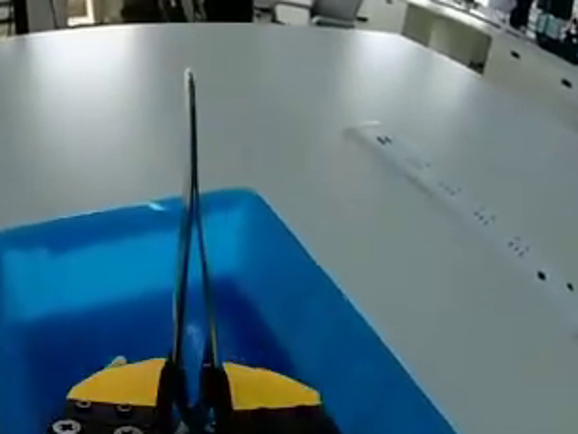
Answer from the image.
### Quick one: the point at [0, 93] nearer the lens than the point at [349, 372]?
Nope.

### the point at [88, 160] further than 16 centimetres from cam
Yep.

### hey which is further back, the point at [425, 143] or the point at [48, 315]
The point at [425, 143], by depth.

